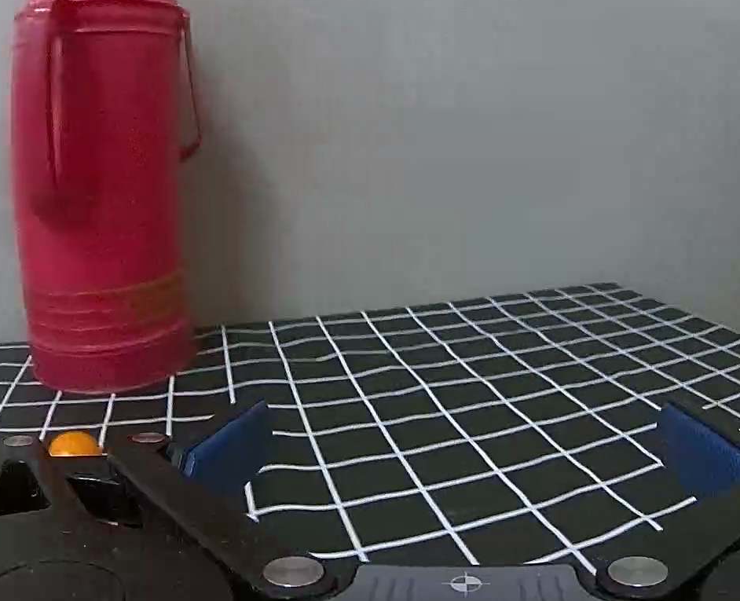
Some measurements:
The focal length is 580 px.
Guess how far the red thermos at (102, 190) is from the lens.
0.382 metres
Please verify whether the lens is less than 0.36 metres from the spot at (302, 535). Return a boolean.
True
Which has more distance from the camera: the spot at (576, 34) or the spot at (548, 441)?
The spot at (576, 34)
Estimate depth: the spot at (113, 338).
0.412 metres
